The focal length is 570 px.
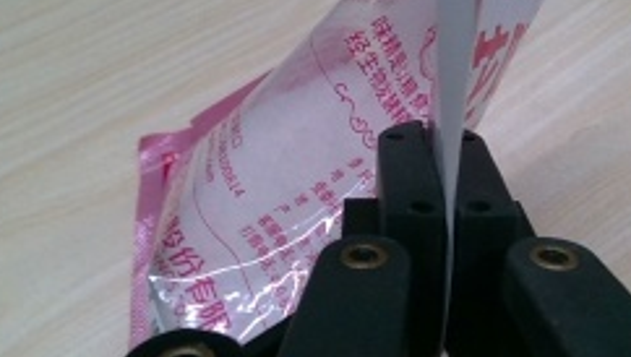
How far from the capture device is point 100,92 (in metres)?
0.248

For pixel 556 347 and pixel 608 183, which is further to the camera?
pixel 608 183

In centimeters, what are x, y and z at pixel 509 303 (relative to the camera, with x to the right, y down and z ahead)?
(2.5, 1.6, 7.1)

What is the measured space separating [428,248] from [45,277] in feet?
0.570

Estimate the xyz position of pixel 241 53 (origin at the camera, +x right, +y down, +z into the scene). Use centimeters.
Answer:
(-3.0, -5.3, 24.5)

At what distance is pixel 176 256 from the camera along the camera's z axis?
0.197 meters

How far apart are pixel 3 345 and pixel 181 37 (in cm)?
13.6

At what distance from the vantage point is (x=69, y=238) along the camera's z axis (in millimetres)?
218

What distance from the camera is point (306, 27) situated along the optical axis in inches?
9.67

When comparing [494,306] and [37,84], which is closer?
[494,306]

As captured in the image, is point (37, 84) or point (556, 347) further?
point (37, 84)

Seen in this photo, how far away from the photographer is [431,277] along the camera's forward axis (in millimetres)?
82

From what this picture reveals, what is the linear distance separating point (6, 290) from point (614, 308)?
0.209 m

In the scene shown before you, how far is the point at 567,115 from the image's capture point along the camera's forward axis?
20.5 centimetres

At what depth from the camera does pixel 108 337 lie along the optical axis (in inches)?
7.82

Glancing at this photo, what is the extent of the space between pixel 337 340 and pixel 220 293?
0.137 meters

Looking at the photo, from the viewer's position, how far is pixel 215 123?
0.753 ft
